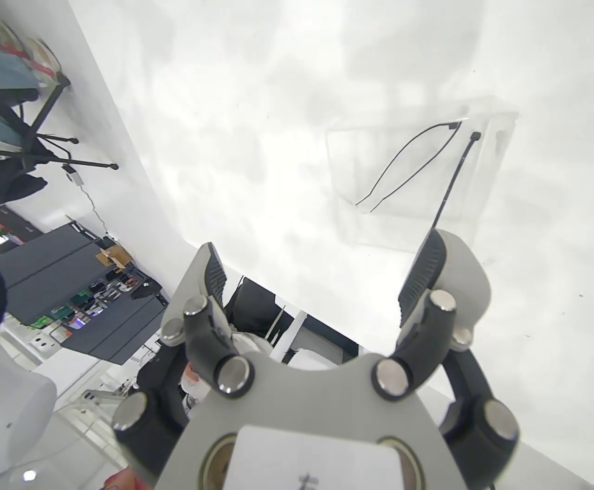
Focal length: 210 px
Prompt: How much more remote from the camera is the spot at pixel (501, 263) than the spot at pixel (453, 362)?
A: 10 centimetres B: 5 centimetres
Response: A

Prompt: Give me the range from the camera to the spot at pixel (550, 111).
A: 11 centimetres B: 18 centimetres C: 30 centimetres
Response: A

Prompt: What depth does the camera see the spot at pixel (333, 47) at?
A: 7 centimetres B: 10 centimetres C: 14 centimetres D: 5 centimetres
Response: C

